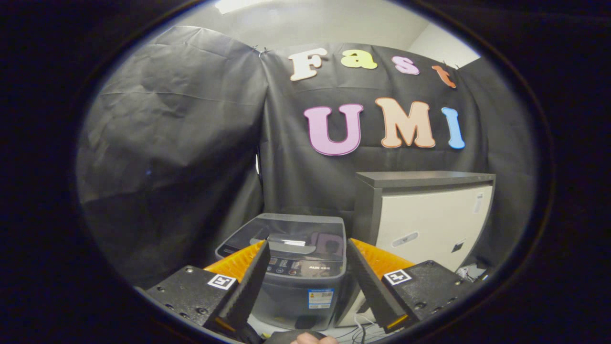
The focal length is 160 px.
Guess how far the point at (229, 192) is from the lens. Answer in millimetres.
approximately 453 mm
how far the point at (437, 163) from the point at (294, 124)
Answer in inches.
approximately 19.6 in
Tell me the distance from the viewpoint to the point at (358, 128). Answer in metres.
approximately 0.424 m
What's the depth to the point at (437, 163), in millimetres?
approximately 394 mm
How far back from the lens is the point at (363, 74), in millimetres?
approximately 377 mm
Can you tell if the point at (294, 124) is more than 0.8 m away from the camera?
no
